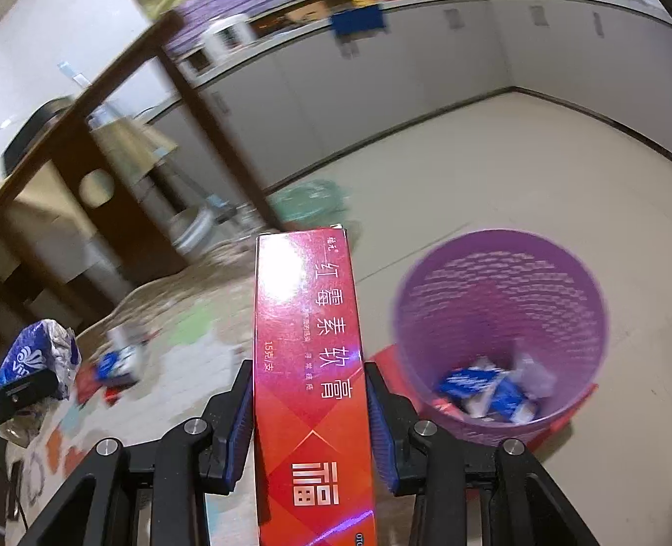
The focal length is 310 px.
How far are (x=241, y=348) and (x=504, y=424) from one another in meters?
0.26

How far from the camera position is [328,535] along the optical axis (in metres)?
0.07

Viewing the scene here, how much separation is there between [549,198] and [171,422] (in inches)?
47.31

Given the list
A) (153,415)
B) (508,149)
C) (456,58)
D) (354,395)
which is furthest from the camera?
(456,58)

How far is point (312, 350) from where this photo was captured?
4.16 inches

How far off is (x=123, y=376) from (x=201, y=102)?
0.36 meters

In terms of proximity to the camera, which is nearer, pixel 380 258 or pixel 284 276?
pixel 284 276

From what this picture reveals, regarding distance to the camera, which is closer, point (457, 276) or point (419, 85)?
point (457, 276)

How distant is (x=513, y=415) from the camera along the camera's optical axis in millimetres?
331

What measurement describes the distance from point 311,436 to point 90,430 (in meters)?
0.43

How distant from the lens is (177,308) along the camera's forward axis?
41.6cm

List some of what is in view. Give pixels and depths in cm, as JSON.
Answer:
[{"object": "long red box", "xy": [311, 384], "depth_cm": 9.9}, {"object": "basket", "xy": [501, 295], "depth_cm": 34.5}]

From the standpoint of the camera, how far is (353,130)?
62.10 inches

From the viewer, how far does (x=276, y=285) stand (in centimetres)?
11.9

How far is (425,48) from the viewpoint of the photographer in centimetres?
135.5

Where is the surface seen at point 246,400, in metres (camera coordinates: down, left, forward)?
(0.042, 0.029, 0.090)

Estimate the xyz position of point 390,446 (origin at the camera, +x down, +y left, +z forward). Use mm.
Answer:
(47, -16, 73)

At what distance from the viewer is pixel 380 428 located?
84 millimetres
